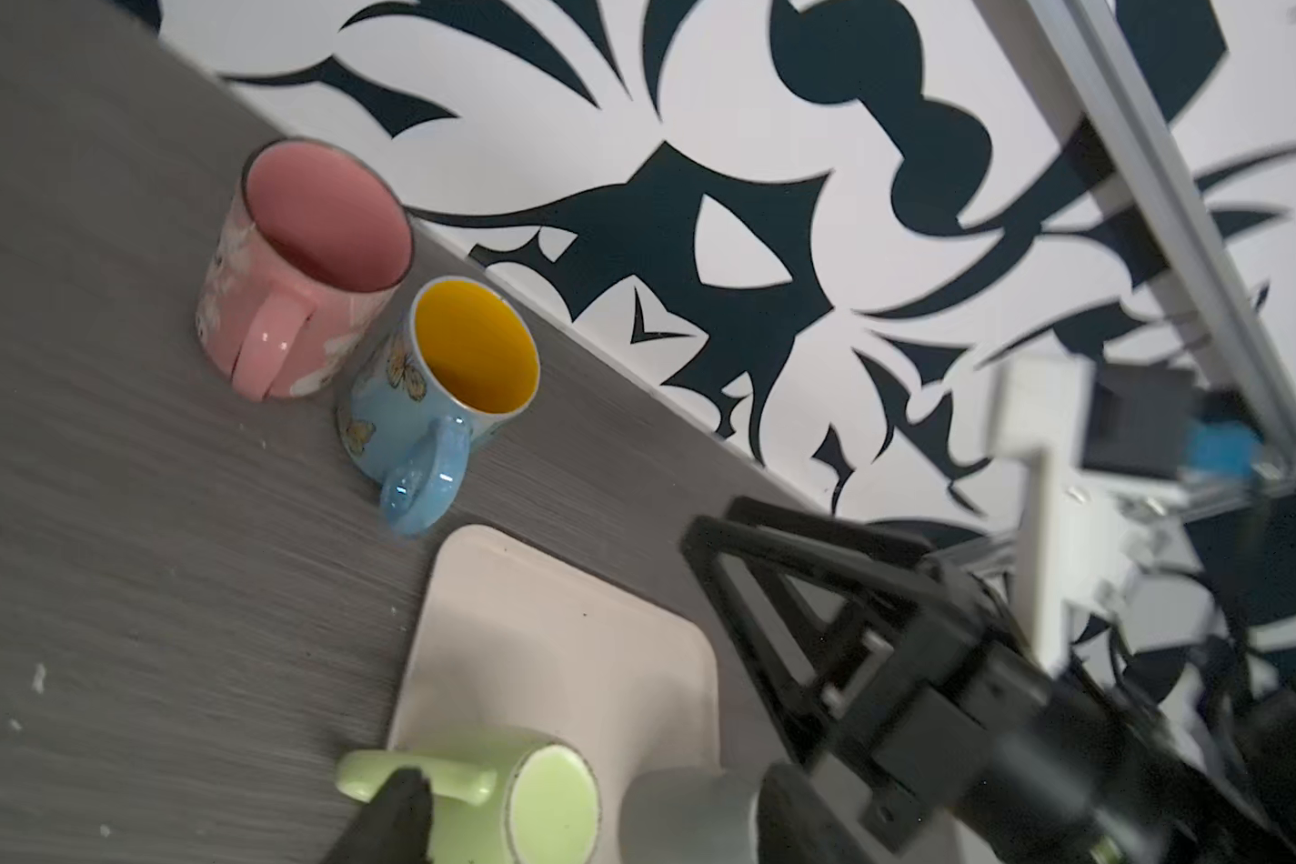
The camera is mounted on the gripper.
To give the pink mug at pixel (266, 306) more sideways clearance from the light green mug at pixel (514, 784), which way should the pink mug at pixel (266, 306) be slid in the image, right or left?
left

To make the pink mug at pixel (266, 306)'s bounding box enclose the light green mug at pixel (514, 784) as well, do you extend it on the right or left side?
right

